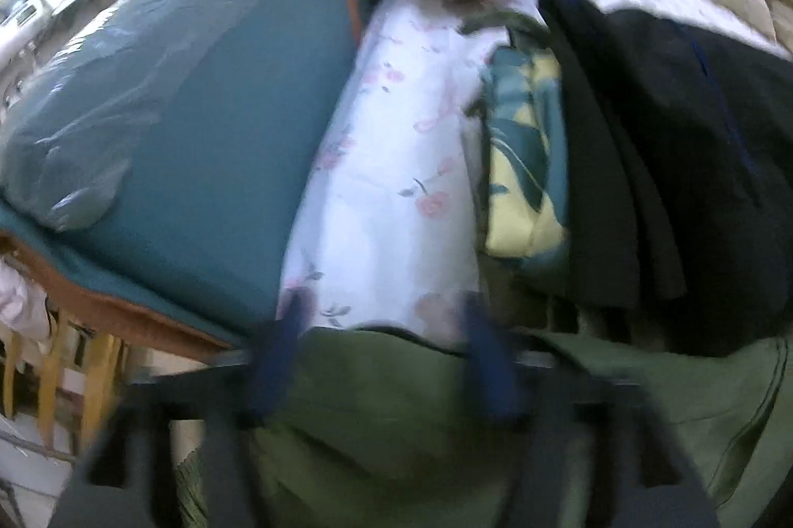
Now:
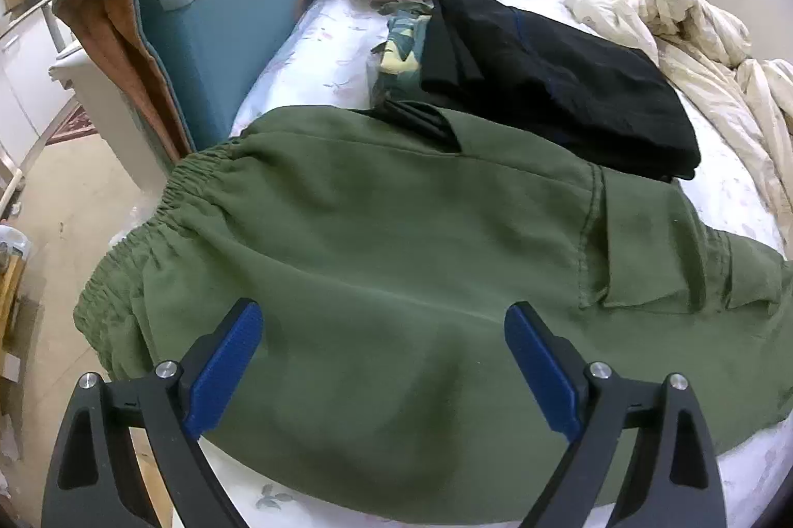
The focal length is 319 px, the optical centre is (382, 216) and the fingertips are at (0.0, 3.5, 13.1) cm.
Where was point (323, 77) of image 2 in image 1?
[400, 173]
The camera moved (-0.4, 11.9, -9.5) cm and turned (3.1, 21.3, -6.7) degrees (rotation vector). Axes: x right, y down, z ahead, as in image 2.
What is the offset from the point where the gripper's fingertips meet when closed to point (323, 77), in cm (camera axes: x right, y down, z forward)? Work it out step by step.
In image 1: (400, 173)
Lens distortion: too large to triangulate
Estimated depth ≈ 29.4 cm
Right of the camera ≈ -5.8 cm
Down from the camera ≈ -14.0 cm
From the fingertips = (right, down, depth) − fingertips = (-5.8, -14.0, 29.4) − (0.0, 3.5, 13.1) = (-5.8, -17.5, 16.3) cm
If I closed now, would that point be between the fingertips? no
